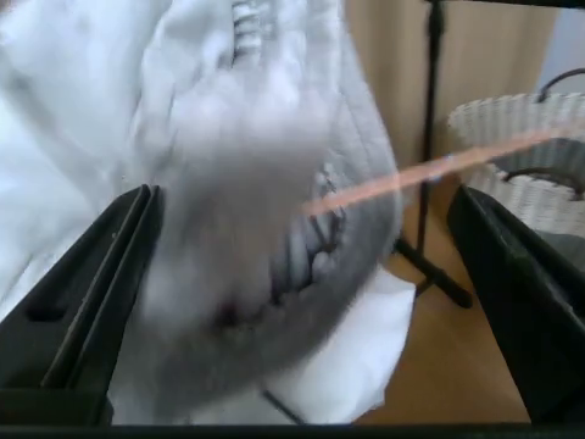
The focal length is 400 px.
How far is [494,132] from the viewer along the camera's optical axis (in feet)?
3.539

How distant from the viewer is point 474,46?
3.642 feet

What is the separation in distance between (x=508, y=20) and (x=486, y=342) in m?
0.902

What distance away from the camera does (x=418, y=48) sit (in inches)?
39.17

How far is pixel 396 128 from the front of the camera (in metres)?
1.114

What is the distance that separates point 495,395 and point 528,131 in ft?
2.242

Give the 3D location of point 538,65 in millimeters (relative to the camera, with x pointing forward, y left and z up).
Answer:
(1362, -828, 522)

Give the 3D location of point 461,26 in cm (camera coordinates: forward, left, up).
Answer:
(103.5, -43.5, 50.0)

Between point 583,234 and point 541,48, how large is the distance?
0.806 meters

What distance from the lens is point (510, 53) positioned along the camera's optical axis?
1.237 metres

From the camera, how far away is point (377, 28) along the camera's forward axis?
89.5 centimetres

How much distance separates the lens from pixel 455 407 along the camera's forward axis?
96.6cm

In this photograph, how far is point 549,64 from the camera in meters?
1.352

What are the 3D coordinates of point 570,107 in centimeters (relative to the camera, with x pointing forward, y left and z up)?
(99.9, -68.7, 27.6)

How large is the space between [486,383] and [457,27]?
2.972 feet

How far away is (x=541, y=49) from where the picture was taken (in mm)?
1318
